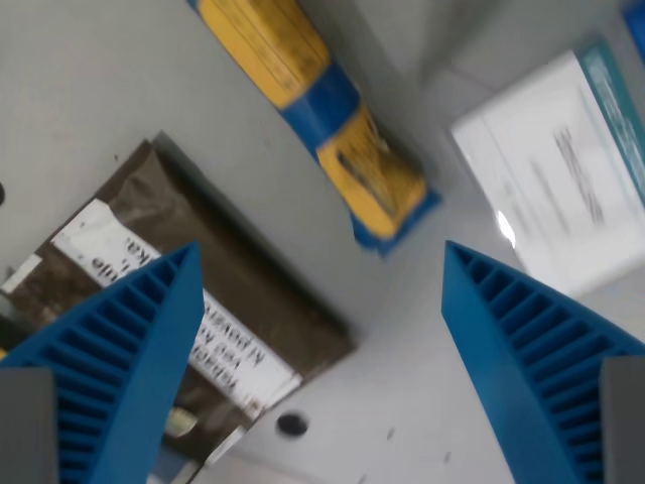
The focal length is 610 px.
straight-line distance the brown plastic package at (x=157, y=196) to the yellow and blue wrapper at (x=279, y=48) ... 9 cm
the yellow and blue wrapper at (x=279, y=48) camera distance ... 23 cm
